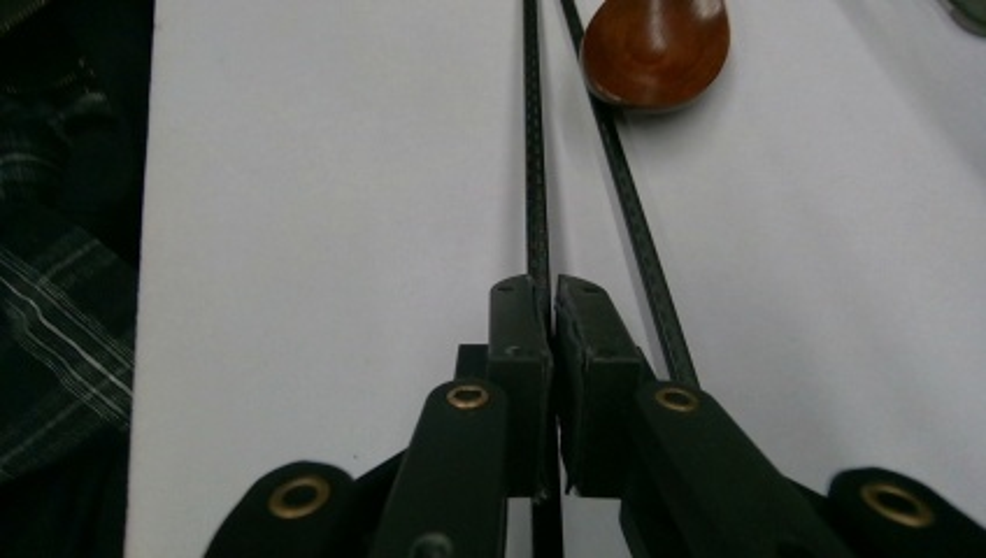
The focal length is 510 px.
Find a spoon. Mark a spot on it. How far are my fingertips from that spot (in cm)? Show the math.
Where the fingertips would meet: pixel (532, 308), depth ≈ 11.2 cm
Spoon: pixel (654, 40), depth ≈ 15.2 cm
Forward = object depth - fingertip depth = 15.2 - 11.2 = 4.0 cm
Right of the fingertips ≈ 4.0 cm
Down from the fingertips ≈ -7.8 cm
Total distance = √(forward² + right² + down²) = √(4.0² + 4.0² + (-7.8)²) = 9.6 cm
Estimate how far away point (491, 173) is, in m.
0.144
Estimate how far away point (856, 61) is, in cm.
15.8
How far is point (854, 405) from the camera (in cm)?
11.5
